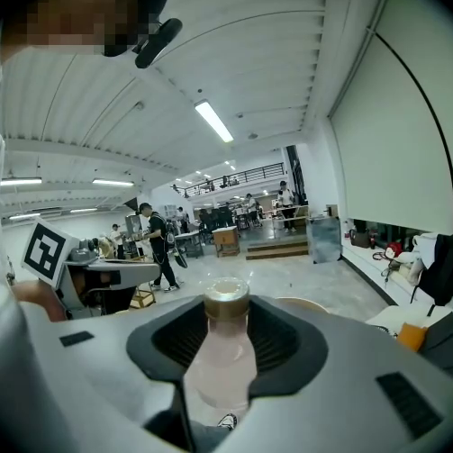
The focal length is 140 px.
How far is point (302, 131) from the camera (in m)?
2.664
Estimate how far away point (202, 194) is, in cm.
497.9
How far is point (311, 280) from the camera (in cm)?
169.7
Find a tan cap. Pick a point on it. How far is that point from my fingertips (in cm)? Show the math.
Where the fingertips would meet: at (222, 290), depth ≈ 10.7 cm
Tan cap: at (227, 294), depth ≈ 9.4 cm
Forward = object depth − fingertip depth = 9.4 − 10.7 = -1.3 cm
Right of the fingertips ≈ 0.4 cm
Down from the fingertips ≈ -0.4 cm
Total distance = √(forward² + right² + down²) = √((-1.3)² + 0.4² + (-0.4)²) = 1.4 cm
